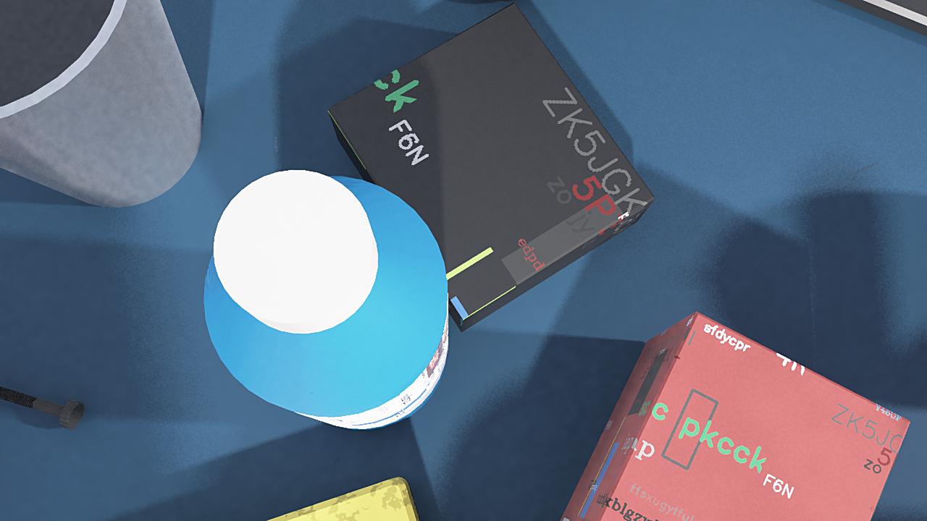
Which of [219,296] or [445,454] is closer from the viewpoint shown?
[219,296]

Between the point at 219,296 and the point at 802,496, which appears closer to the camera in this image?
the point at 219,296

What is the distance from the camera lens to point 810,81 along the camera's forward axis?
0.329m

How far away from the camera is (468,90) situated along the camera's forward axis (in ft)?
0.959

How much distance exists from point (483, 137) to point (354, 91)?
65 millimetres

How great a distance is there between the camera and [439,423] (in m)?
0.296

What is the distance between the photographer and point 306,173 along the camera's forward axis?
0.164 meters

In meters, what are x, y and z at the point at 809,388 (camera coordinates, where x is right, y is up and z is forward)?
(0.097, -0.036, 0.238)

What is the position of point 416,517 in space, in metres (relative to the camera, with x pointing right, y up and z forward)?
(-0.015, -0.081, 0.268)

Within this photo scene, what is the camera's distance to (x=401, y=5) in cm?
33.3

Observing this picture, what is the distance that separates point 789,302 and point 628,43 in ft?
0.381

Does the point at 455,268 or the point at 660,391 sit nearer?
the point at 660,391

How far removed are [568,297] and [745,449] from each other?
9.2cm

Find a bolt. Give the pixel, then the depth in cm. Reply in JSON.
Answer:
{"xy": [64, 412], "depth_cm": 28.5}

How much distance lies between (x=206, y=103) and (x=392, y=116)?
0.081 meters

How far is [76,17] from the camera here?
296mm

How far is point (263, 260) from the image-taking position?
160mm

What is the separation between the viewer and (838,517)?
9.04 inches

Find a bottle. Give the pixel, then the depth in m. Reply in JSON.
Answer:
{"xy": [329, 299], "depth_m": 0.158}
